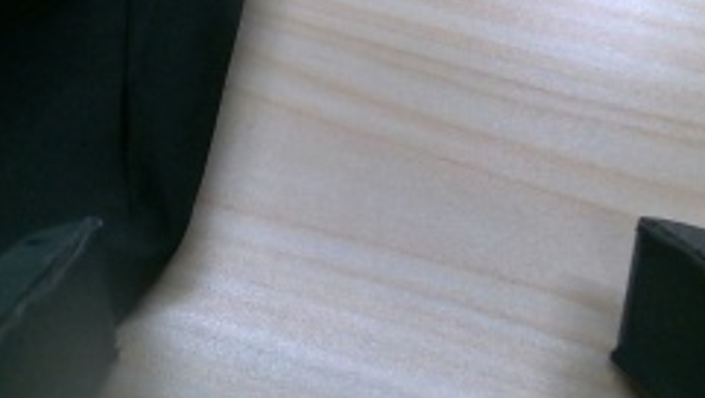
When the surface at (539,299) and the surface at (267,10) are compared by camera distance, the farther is the surface at (267,10).
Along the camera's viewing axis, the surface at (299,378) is 10.0 centimeters out.
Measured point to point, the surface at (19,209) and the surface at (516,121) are 9.3 centimeters apart.
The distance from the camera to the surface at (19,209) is 10.2 centimeters.
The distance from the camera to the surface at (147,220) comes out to 9.8 centimeters.
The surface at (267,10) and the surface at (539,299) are 8.2 centimeters apart.
